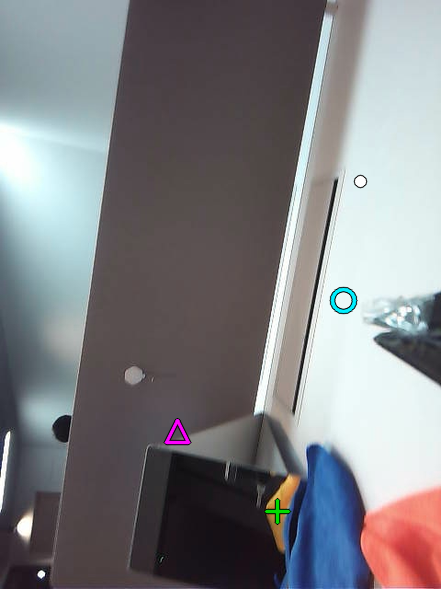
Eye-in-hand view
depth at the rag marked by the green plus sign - 60.4 cm.
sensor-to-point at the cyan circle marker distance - 55.6 cm.
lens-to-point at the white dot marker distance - 55.8 cm.
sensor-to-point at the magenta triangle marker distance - 74.9 cm.
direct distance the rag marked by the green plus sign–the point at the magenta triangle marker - 22.3 cm.
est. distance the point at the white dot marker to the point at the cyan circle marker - 16.1 cm.
